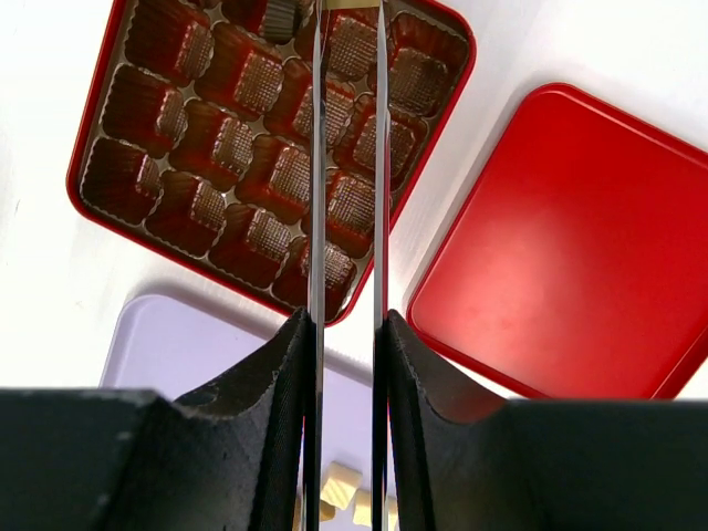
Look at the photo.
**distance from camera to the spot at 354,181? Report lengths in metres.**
The spot at 354,181 sits about 0.283 metres away.

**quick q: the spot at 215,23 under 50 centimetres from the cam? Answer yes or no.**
Yes.

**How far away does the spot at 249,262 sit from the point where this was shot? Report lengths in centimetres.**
It's 27.7 centimetres away.

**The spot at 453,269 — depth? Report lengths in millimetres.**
292 millimetres, roughly.

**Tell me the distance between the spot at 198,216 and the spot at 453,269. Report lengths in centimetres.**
About 17.7 centimetres.

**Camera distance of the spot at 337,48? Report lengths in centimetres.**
I'd estimate 26.6 centimetres.

